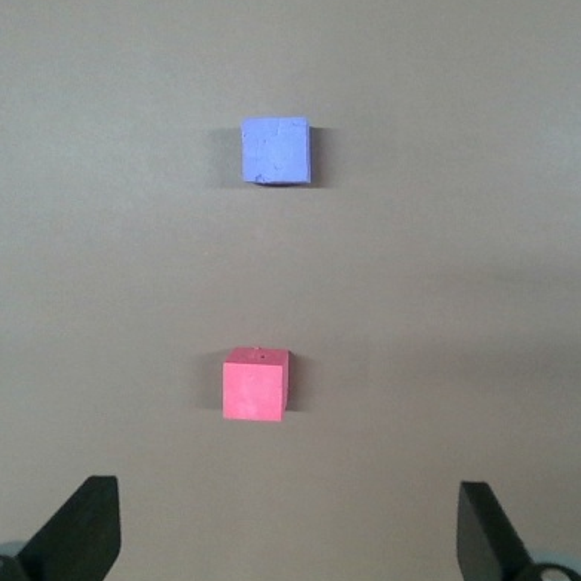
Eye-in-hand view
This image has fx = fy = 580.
**Question:** Determine the lateral and vertical displacement of the end effector required to align it with the purple cube at pixel (278,152) in the tool frame.
**Answer:** Needs 35 mm to the left and 164 mm up to point at the purple cube at pixel (278,152).

**Question:** What's the distance to the purple cube at pixel (278,152) from the camera position?
**Answer:** The camera is 541 mm from the purple cube at pixel (278,152).

**Question:** Tell me if the tool tip is pointed at the red-pink cube at pixel (257,384) with no more than 36 mm of miss. Reply YES or NO.
**Answer:** NO.

